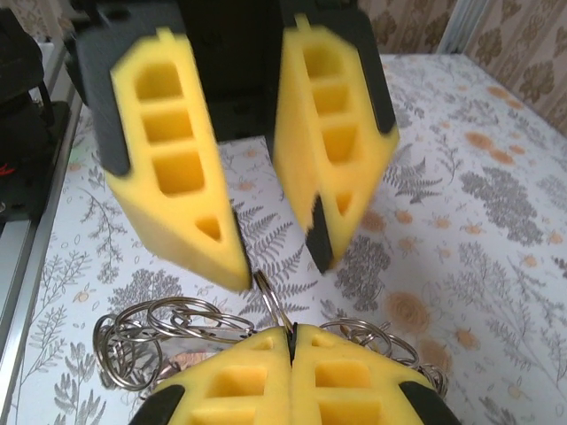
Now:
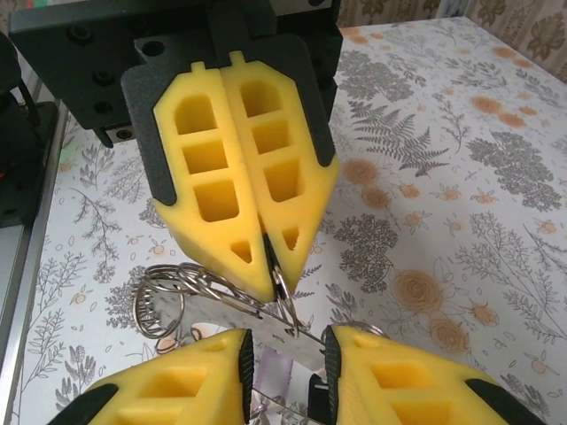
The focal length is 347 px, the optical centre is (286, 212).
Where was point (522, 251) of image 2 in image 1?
[505, 281]
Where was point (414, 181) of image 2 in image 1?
[408, 207]
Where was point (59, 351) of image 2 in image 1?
[60, 346]
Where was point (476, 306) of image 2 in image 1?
[459, 331]
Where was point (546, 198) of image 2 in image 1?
[529, 234]
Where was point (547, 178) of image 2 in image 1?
[531, 215]
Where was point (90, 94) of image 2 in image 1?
moved
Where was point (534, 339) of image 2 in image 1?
[511, 365]
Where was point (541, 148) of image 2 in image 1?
[527, 186]
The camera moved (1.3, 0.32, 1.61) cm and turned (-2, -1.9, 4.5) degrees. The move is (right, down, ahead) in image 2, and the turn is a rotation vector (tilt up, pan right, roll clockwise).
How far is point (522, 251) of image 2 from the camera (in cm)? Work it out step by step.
Match in image 1: (505, 281)
Lens distortion: small
Corrected for the turn = (505, 281) rotated by (2, 1.9, -4.5) degrees = (525, 252)
Parallax in x = 525 − 522 = 3 px, too small to triangulate
Depth ≈ 32.1 cm
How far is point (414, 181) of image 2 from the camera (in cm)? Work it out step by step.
Match in image 1: (408, 207)
Lens distortion: small
Corrected for the turn = (408, 207) rotated by (2, 1.9, -4.5) degrees = (420, 185)
Parallax in x = 420 − 414 = 6 px, too small to triangulate
Depth ≈ 37.6 cm
